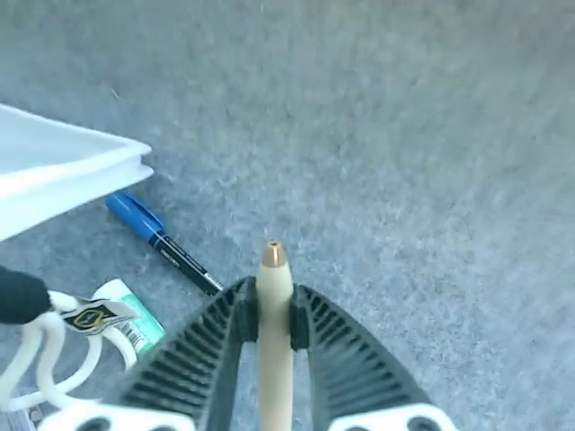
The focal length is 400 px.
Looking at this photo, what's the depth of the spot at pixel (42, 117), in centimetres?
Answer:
28 cm
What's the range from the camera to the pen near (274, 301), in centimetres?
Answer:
12 cm
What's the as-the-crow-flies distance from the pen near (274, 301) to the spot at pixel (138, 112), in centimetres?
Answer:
21 cm
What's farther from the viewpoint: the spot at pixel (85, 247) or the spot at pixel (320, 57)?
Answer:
the spot at pixel (320, 57)
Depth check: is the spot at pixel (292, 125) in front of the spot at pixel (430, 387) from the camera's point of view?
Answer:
nope
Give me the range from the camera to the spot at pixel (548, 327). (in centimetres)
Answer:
25 cm
